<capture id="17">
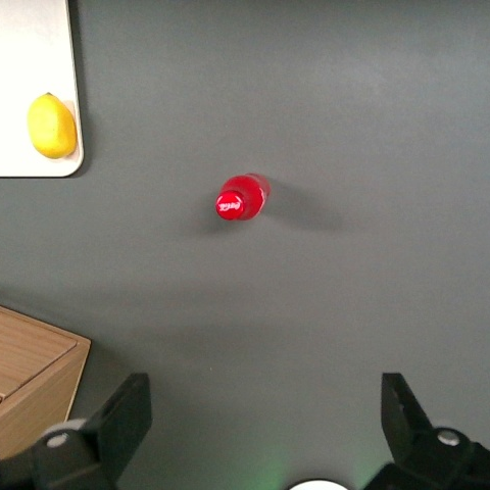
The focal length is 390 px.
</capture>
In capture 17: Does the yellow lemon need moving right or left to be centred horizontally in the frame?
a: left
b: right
b
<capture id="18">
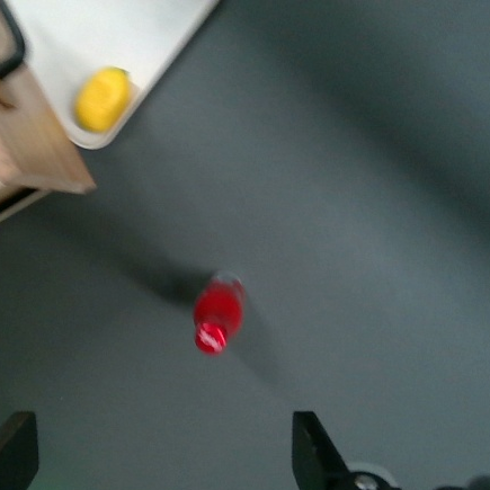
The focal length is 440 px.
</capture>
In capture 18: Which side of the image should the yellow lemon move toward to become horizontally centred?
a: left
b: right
b
